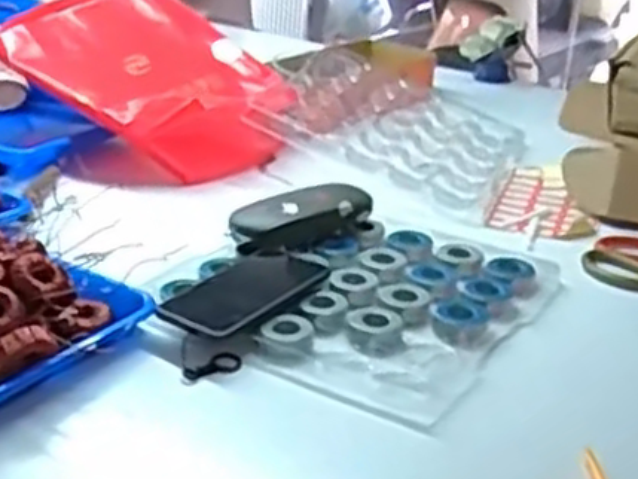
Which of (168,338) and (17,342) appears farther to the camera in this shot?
(168,338)

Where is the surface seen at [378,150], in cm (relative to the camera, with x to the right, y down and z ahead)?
(6.8, -10.2, 116.2)

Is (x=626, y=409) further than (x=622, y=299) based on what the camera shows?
No

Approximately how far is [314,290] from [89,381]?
227 millimetres

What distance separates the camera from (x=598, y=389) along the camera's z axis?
0.805 m

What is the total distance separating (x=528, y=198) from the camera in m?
1.143

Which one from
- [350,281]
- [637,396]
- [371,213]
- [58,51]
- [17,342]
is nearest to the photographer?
[17,342]

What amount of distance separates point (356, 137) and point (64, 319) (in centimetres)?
51.0

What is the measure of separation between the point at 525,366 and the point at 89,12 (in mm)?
788

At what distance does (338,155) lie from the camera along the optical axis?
1116mm

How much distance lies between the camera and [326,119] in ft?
3.996

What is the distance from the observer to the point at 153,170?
116.4cm

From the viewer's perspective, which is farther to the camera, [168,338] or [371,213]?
[371,213]

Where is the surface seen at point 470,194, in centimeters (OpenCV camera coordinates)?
(17.1, -5.1, 114.3)

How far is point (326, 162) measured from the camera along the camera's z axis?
1107 millimetres

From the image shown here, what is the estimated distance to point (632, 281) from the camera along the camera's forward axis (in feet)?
3.159

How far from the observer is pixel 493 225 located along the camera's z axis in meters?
1.078

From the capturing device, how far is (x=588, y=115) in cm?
112.0

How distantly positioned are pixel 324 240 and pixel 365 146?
0.675 feet

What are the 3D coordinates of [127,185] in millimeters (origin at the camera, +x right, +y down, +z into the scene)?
(-226, -64, 1152)

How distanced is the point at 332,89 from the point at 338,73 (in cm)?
4.0

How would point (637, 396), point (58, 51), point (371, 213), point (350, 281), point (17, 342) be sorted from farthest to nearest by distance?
point (58, 51) > point (371, 213) > point (350, 281) > point (637, 396) > point (17, 342)

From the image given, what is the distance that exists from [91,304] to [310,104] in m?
0.513
